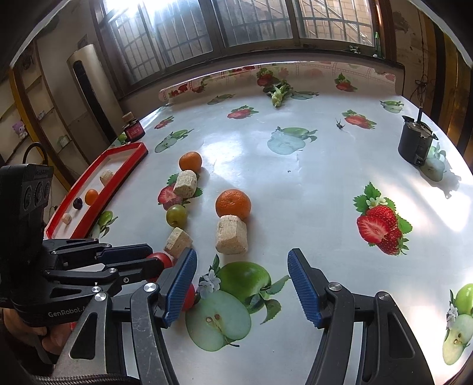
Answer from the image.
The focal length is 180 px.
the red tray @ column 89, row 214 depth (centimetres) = 23.8
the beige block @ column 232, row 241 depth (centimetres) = 15.4
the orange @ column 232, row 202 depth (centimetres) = 17.7
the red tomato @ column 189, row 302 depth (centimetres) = 13.4
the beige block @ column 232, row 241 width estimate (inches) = 1.1
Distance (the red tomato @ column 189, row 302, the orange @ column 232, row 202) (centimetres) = 10.2
